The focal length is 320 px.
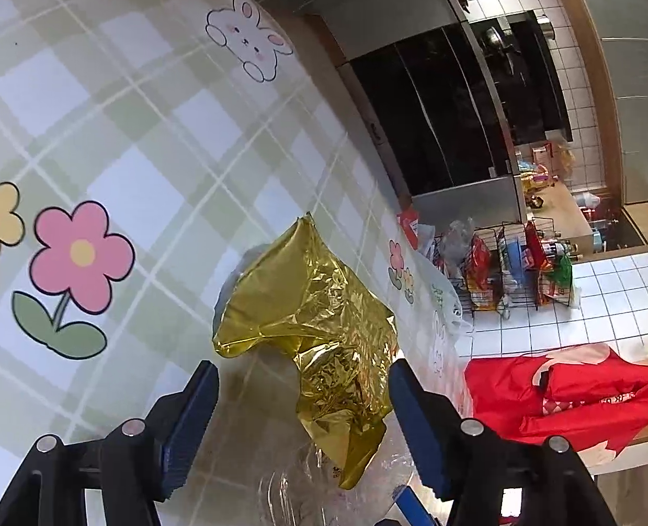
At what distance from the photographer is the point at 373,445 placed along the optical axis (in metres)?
0.139

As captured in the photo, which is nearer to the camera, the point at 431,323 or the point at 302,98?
the point at 302,98

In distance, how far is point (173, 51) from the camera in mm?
127

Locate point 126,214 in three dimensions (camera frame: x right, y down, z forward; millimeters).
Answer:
(-73, -19, 102)

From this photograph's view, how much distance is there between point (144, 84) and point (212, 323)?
114mm

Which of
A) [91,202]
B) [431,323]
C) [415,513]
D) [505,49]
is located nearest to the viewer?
[91,202]

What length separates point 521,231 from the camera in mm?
1564

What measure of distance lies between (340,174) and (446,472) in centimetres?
23.1

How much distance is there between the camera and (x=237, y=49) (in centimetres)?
17.1

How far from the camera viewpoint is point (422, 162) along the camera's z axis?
1816 millimetres

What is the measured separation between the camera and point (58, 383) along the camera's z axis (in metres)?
0.070

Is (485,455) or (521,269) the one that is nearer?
(485,455)

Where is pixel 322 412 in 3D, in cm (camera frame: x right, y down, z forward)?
(0.0, 6.4, 12.8)

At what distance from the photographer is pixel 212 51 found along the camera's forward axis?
0.151m

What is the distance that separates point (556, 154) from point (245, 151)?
98.23 inches

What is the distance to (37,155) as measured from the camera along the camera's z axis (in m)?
0.072

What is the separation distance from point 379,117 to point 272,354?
1857 mm

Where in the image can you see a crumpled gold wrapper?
[319, 329]
